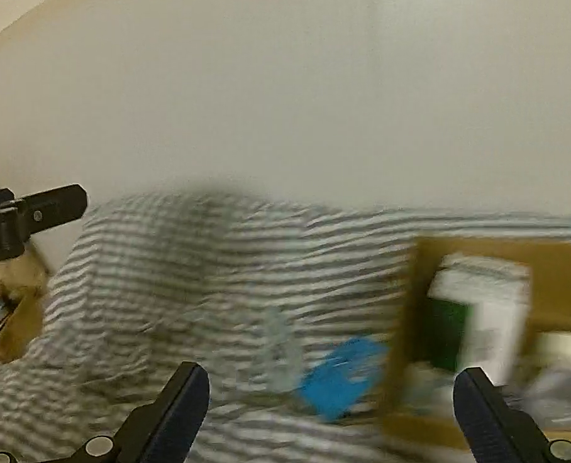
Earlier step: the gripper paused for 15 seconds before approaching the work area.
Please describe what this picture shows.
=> The picture shows a striped cloth surface against a plain pale wall, with a small blue item and an open cardboard box containing several objects, while dark parts of a gripper are visible at the edges.
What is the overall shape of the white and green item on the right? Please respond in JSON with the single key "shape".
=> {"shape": "rectangular"}
From the camera, how far is the spot at (164, 147)? In inches, please. Digits only.
=> 22.4
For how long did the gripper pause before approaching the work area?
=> The gripper paused for 15 seconds.
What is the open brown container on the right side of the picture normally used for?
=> It is normally used for holding, storing or transporting items.
Which lies at the greater depth: the carton at (490, 313) or the blue packet at (343, 379)?
=> blue packet
